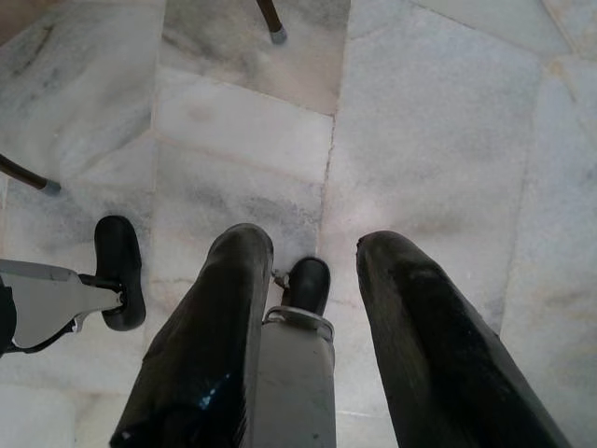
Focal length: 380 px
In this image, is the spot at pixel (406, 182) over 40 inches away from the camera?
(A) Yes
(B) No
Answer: B
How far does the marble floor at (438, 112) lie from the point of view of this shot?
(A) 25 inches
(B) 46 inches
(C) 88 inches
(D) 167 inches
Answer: A
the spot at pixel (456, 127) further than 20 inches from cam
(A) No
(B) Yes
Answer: B
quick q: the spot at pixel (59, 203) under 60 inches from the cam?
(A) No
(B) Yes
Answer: B
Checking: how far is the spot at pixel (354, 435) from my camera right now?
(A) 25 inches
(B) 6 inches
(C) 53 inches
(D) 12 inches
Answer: A
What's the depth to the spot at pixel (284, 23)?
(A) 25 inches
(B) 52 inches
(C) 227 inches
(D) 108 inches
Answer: A
